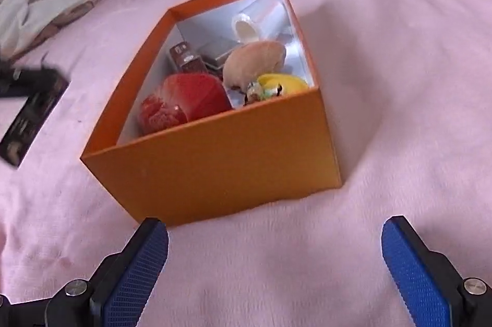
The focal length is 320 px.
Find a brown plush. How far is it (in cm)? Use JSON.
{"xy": [252, 59], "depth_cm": 25.1}
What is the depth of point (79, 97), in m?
0.370
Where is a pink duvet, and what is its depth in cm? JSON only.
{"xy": [484, 97], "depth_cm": 18.5}
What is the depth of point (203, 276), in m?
0.150
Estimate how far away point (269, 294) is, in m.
0.135
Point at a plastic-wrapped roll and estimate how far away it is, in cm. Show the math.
Position in the image: (264, 20)
Edges: (238, 39), (283, 5)
Size in pixels = sqrt((283 - 238)**2 + (39 - 5)**2) = 56 px
Actual size ~ 5.8 cm
Distance = focal length * actual size / size in pixels = 320 * 5.8 / 56 = 33.1 cm
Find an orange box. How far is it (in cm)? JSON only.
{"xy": [235, 160], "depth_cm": 15.5}
